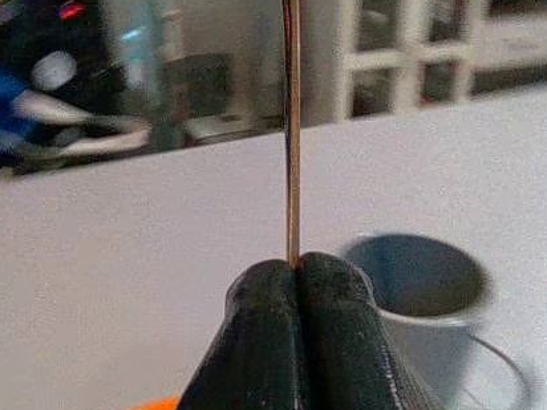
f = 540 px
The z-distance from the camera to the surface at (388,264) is 0.305 metres.
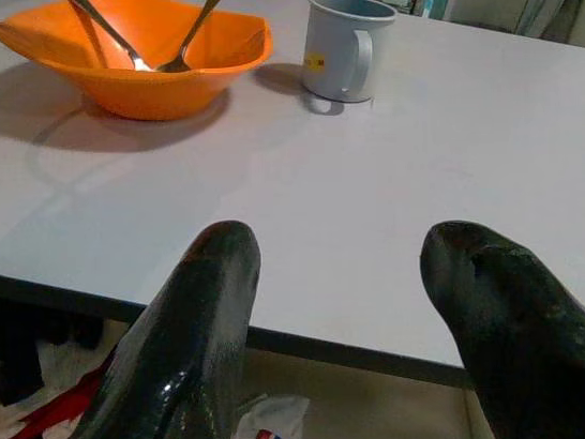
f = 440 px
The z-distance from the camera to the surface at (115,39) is 0.361 metres.
